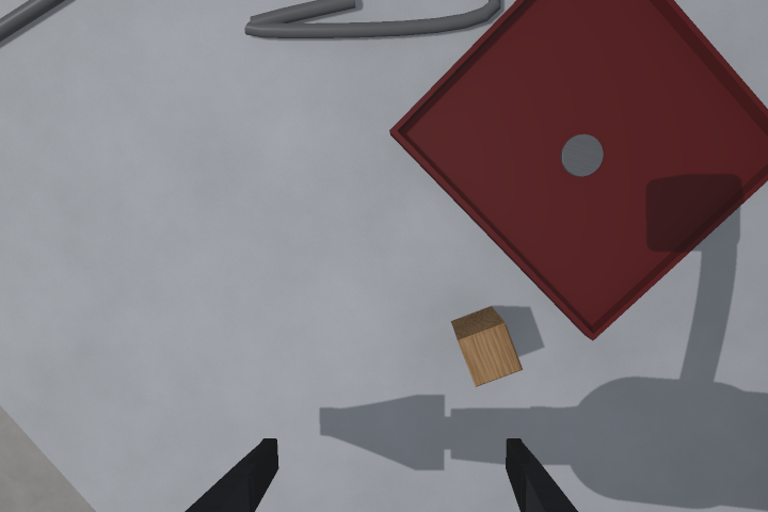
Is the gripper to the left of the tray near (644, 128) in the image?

Yes

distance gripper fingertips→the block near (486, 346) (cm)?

6.8 cm

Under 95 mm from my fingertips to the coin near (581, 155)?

No

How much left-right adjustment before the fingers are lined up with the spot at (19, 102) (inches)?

7.5 in left

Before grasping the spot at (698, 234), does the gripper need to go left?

No

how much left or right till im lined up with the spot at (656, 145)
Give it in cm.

13.2 cm right

